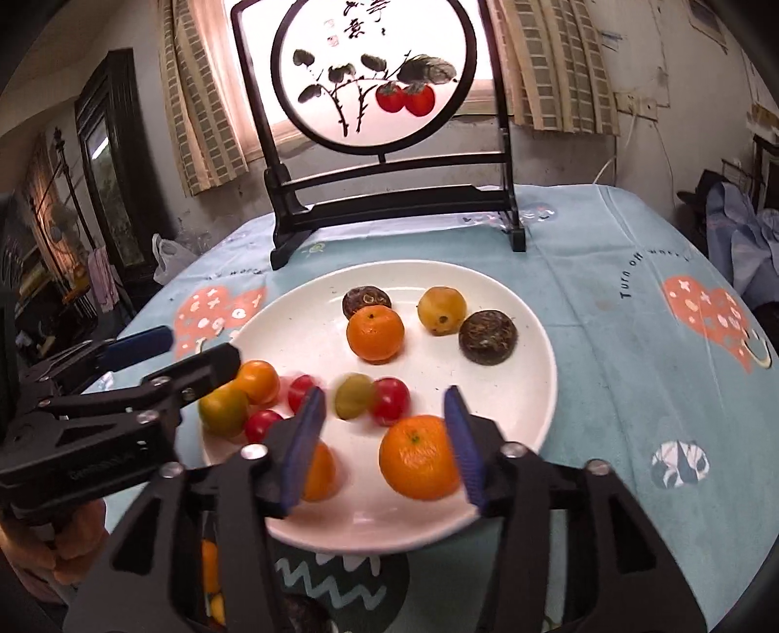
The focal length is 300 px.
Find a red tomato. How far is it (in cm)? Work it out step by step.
Location: (393, 399)
Opposite edges: (374, 400), (410, 404)
Size in the image = √((410 − 374)² + (404 − 400)²) = 36 px
Actual size ≈ 2.1 cm
Distance from the camera = focal length × actual size / size in the image = 300 × 2.1 / 36 = 17.5 cm
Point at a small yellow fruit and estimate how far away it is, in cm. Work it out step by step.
Location: (442, 308)
Opposite edges: (417, 311), (466, 311)
Size in the image = 466 − 417 = 49 px
Actual size ≈ 3.9 cm
Distance from the camera = focal length × actual size / size in the image = 300 × 3.9 / 49 = 23.9 cm
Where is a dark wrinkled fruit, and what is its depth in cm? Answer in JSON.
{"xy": [488, 332], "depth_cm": 20.2}
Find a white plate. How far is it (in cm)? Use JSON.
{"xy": [298, 332], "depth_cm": 27.8}
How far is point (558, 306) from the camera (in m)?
0.24
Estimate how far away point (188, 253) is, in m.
1.02
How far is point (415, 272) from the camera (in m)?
0.28
